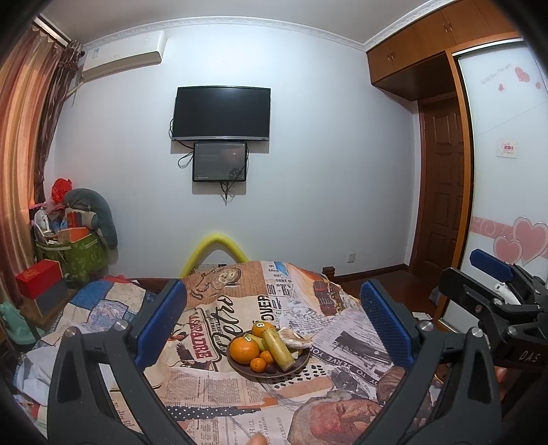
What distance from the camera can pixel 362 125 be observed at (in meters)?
1.727

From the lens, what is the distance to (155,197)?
56.26 inches

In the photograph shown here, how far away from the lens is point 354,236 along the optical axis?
6.321 feet

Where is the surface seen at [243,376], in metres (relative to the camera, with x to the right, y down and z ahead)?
(-0.067, 0.328, 0.350)

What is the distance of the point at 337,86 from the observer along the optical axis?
1595mm

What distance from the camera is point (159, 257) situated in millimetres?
1514

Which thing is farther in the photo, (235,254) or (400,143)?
(400,143)

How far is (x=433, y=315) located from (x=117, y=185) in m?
2.767

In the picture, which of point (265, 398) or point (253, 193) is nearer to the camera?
point (265, 398)

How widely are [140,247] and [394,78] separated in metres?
2.714

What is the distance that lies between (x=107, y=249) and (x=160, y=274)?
0.541 metres

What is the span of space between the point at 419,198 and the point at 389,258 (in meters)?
0.765

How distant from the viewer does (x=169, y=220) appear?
4.877ft

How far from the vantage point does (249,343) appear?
39.9cm

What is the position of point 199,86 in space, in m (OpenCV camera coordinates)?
(-0.573, -1.016, 1.284)

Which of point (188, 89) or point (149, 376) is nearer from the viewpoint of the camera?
point (149, 376)

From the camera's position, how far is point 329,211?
1805 mm

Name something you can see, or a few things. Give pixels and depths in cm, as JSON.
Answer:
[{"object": "newsprint-patterned cloth", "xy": [356, 339], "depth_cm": 47.7}]
